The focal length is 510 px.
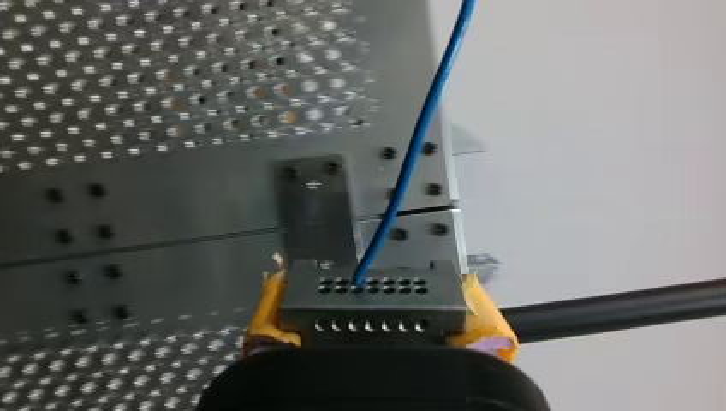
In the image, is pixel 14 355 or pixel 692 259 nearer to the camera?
pixel 14 355

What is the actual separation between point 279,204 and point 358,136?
7.6 centimetres

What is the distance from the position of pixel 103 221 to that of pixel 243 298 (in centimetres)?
11.5

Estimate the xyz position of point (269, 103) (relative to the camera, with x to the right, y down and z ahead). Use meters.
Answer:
(-0.069, -0.084, 0.371)

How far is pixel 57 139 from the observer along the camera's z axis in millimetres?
370

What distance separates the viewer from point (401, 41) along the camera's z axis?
369 millimetres

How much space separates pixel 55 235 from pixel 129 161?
0.08 m

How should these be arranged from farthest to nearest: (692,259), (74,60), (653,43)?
(692,259) > (653,43) > (74,60)

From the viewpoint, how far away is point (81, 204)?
1.229 feet

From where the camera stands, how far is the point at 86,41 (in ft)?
1.20

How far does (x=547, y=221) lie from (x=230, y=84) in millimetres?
262

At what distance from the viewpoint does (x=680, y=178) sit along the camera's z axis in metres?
0.41

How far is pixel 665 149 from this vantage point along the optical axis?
0.40 meters

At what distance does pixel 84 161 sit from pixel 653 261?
1.451ft

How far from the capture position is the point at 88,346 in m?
0.39

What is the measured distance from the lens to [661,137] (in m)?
0.40

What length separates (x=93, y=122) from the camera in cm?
36.9

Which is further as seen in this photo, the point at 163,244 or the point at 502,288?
the point at 502,288

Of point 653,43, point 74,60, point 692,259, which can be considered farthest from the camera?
point 692,259

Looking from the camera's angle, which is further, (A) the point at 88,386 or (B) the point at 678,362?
(B) the point at 678,362

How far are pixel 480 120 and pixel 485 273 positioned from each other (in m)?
0.12

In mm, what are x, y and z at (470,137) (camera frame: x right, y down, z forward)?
(80, -63, 395)

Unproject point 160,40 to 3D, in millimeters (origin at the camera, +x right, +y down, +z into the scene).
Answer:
(-144, -127, 365)
